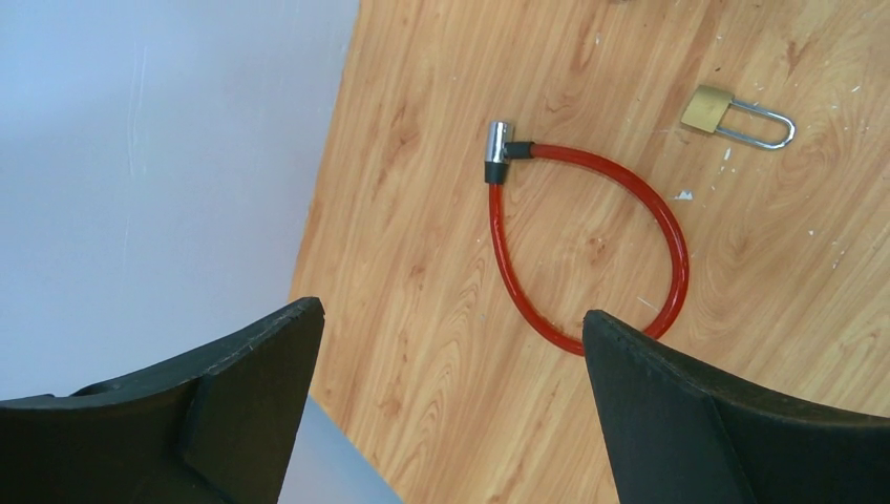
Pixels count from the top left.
how far in front of the tool tip is the small brass padlock, along the approach 8.9 inches
Relative to my fingertips, how far to the side is the small brass padlock? Right: 7.5 inches
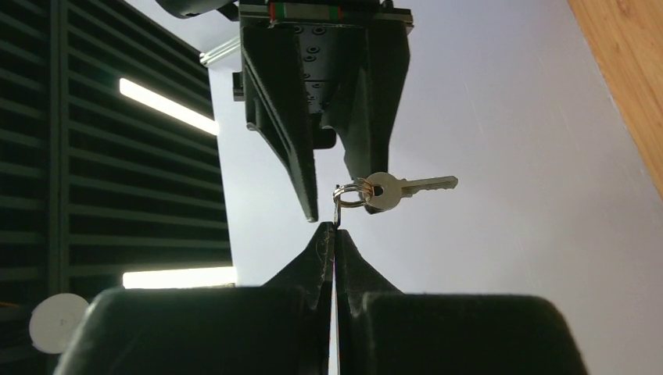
how far in front of the tool tip is the small key, along the approach 0.2 inches
Relative to my fingertips, how far to the side is the small key? Right: 0.9 inches
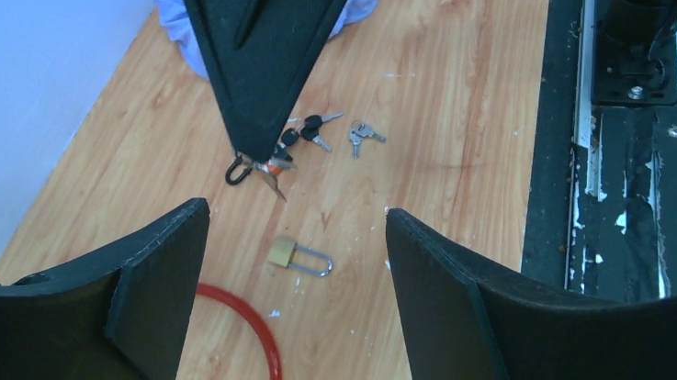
how far in front of the tool tip is the key @ (309, 132), along the approach 11.2 inches
Relative to my fingertips, how far to the side is the key @ (309, 132)? Right: 0.4 inches
